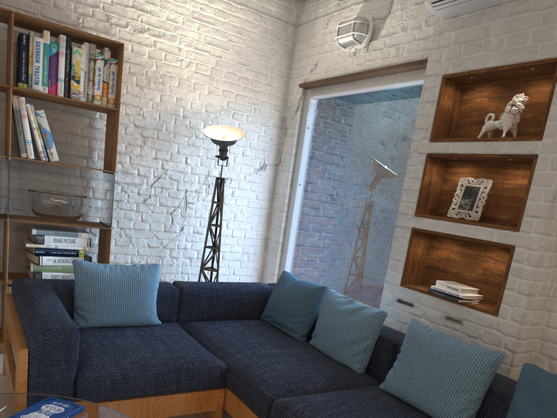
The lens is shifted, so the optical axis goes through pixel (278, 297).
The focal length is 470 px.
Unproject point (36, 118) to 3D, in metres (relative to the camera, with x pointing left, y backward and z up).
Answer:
(1.59, -3.11, 1.17)

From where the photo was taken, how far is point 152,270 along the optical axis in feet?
9.80

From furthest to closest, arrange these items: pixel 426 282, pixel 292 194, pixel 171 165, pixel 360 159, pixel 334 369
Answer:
pixel 292 194, pixel 171 165, pixel 360 159, pixel 426 282, pixel 334 369

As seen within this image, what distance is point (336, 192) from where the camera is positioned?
395 cm

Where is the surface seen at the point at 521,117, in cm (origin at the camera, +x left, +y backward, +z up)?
(-129, -252, 95)

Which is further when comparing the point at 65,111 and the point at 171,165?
the point at 171,165

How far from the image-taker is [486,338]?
8.19 feet

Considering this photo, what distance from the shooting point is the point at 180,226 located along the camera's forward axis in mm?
4172

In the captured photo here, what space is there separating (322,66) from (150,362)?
114 inches

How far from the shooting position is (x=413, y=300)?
2.91 metres

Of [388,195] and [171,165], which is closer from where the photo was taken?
[388,195]

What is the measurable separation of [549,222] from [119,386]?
7.23ft

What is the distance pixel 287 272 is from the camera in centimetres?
354

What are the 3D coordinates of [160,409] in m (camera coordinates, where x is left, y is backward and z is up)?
(0.62, -2.49, -0.59)

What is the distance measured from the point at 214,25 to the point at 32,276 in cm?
246

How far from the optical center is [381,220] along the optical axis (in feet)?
11.5

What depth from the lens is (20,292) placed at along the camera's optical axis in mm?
2580

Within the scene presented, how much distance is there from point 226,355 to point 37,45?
229cm

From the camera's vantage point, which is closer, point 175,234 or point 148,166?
point 148,166

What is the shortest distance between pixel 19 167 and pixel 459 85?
3.02m

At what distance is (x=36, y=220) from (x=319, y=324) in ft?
6.89

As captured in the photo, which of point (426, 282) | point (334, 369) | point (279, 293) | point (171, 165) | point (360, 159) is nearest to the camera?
point (334, 369)

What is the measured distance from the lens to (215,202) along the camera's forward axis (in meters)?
3.89
